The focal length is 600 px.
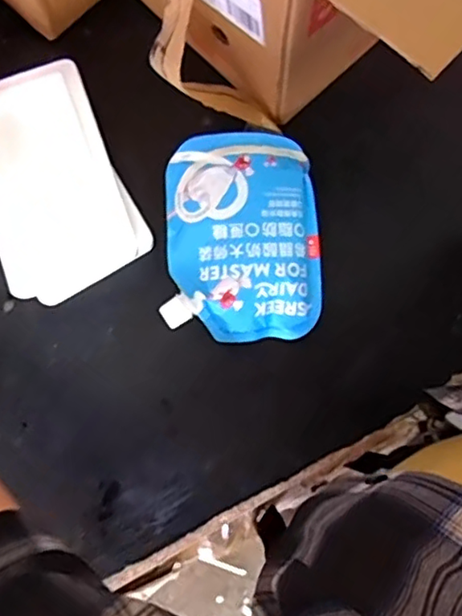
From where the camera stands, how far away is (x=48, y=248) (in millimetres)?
572

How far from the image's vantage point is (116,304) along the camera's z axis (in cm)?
58.8

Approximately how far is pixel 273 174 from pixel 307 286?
0.11 m

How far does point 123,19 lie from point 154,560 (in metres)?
0.61

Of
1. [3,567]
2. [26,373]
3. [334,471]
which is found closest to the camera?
[3,567]

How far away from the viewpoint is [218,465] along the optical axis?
0.56m

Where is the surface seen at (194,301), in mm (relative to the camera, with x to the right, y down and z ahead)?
(-34, -7, 562)

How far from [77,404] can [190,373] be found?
0.11 metres

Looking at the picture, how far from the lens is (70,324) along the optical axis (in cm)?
58.4

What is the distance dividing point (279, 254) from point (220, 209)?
0.07 metres

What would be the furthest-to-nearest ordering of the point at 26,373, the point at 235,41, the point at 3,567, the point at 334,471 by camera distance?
the point at 334,471
the point at 26,373
the point at 235,41
the point at 3,567

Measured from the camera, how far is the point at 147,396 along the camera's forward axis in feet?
1.91

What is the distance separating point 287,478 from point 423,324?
0.658ft

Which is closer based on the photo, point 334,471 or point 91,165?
point 91,165

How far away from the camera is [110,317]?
23.14 inches

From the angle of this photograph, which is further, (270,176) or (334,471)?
(334,471)

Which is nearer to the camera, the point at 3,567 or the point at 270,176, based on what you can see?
the point at 3,567

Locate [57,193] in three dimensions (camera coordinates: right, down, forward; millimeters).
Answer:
(-167, -110, 568)

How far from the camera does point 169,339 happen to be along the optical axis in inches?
23.22

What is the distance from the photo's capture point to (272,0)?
428mm

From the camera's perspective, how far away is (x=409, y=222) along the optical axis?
0.60 meters

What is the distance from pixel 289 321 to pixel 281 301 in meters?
0.02

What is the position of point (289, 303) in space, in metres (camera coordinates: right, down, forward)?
(0.056, -0.005, 0.567)
